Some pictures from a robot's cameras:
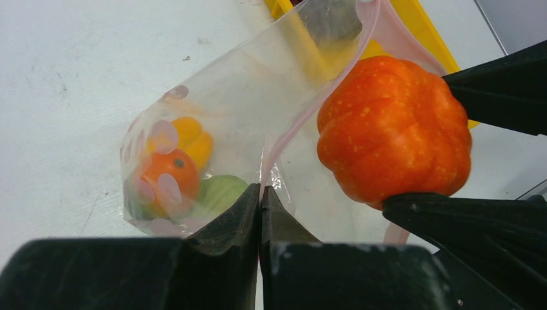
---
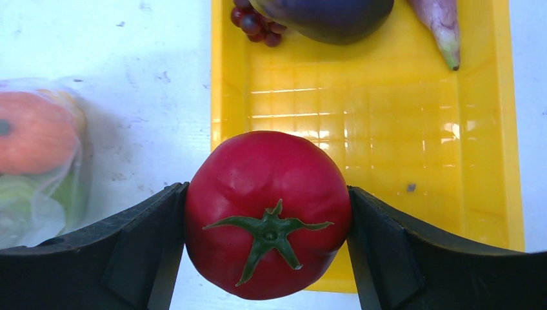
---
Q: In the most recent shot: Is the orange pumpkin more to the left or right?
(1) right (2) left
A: (2) left
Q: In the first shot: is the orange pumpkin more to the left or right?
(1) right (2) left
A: (1) right
